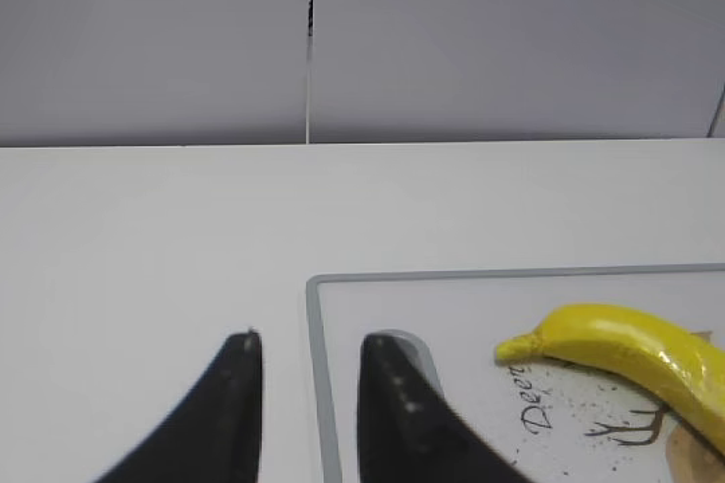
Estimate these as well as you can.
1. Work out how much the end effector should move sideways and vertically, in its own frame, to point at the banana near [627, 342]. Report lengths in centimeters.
right 16.6 centimeters and down 11.1 centimeters
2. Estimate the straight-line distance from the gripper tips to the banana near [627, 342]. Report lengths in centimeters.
27.9 centimeters
